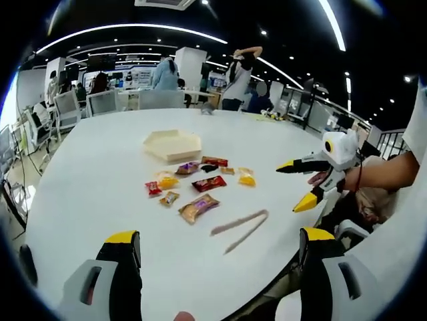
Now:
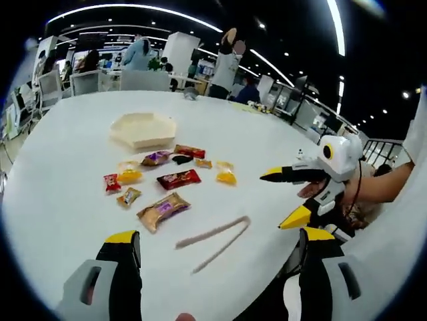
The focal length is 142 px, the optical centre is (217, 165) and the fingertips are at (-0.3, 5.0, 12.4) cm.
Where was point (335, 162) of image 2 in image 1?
[335, 154]
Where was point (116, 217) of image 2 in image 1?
[159, 213]
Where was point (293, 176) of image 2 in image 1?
[303, 167]
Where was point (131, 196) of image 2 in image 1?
[171, 198]
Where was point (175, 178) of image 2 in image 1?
[206, 183]
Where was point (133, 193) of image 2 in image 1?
[173, 195]
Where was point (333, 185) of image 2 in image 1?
[335, 174]
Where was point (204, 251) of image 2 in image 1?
[233, 237]
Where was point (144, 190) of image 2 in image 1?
[181, 193]
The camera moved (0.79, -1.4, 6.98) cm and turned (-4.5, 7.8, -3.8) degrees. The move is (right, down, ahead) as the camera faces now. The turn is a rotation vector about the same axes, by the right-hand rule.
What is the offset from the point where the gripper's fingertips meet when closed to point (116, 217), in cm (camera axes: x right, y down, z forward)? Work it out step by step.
In image 1: (159, 213)
Lens distortion: too large to triangulate
Depth ≈ 17.1 cm
Right of the camera ≈ -15.9 cm
Down from the camera ≈ 8.2 cm
Offset = (right, down, depth) - fingertips = (-15.9, 8.2, 17.1) - (-0.3, 5.0, 12.4) = (-15.6, 3.2, 4.7) cm
Is that point where the fingertips would close? no
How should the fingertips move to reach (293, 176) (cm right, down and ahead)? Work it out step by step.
In image 1: (303, 167)
Lens distortion: too large to triangulate
Depth ≈ 25.2 cm
Right of the camera ≈ 15.3 cm
Down from the camera ≈ 2.3 cm
Offset = (right, down, depth) - fingertips = (15.3, 2.3, 25.2) - (-0.3, 5.0, 12.4) = (15.6, -2.7, 12.8) cm
Is that point where the fingertips would close? no
